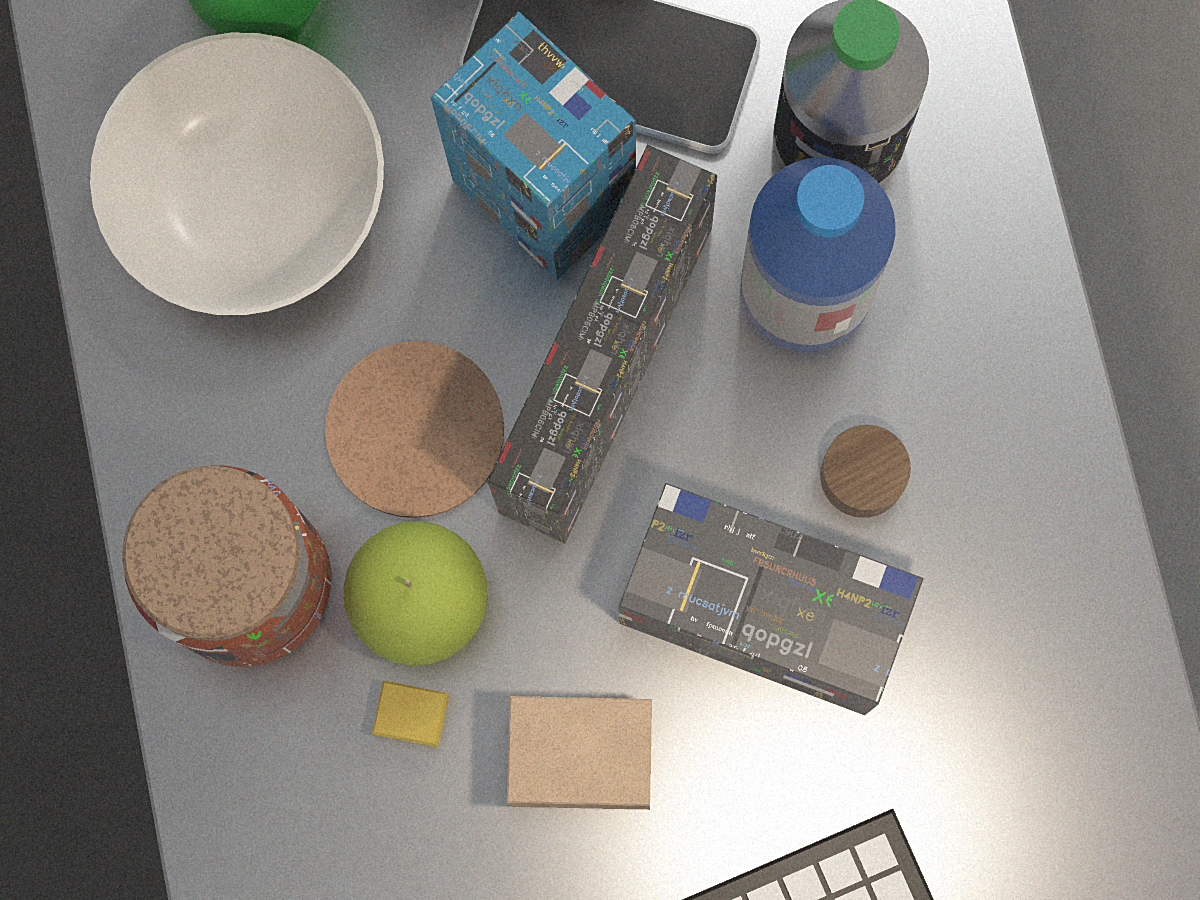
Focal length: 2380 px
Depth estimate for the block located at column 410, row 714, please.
~1.17 m
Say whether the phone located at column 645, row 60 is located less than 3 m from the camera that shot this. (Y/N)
Y
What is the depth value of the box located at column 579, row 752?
~1.13 m
